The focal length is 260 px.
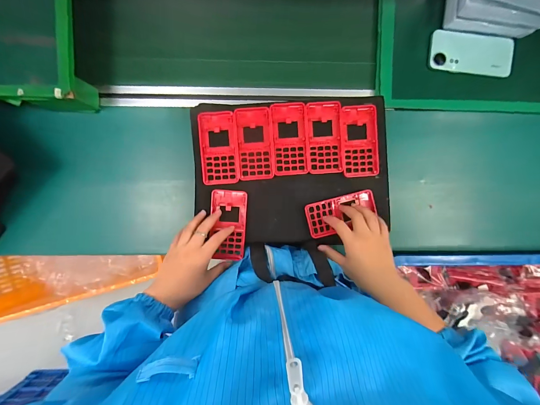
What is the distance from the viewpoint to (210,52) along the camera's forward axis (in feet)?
2.100

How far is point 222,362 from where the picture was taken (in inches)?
7.59

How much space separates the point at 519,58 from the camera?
1.756ft

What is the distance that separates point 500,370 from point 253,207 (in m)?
0.391

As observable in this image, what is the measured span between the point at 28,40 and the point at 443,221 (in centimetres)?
110.7

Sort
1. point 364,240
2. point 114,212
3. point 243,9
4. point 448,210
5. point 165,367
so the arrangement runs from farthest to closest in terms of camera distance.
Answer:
point 448,210
point 114,212
point 243,9
point 364,240
point 165,367

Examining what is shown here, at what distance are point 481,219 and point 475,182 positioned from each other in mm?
109

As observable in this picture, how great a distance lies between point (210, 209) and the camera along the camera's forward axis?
17.81 inches

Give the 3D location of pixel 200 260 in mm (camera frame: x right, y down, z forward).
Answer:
(-110, 91, 406)

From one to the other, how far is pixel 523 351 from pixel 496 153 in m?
0.446

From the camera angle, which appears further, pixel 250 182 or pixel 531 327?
pixel 531 327

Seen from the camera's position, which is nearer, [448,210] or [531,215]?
[531,215]

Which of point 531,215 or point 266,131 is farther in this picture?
point 531,215

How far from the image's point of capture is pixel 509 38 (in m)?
0.499

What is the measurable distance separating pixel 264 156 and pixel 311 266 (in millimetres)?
206

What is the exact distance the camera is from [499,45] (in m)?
0.492

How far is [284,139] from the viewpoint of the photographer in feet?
1.498

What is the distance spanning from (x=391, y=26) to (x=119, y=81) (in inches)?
21.52

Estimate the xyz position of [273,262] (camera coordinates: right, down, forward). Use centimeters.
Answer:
(0.6, 9.3, 40.2)

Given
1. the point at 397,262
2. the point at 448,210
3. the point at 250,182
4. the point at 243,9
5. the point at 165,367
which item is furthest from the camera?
the point at 448,210

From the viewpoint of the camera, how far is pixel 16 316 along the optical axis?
2.721 ft

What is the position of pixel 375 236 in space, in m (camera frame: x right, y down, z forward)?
(0.169, 0.054, 0.412)

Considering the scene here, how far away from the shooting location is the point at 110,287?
84.4cm
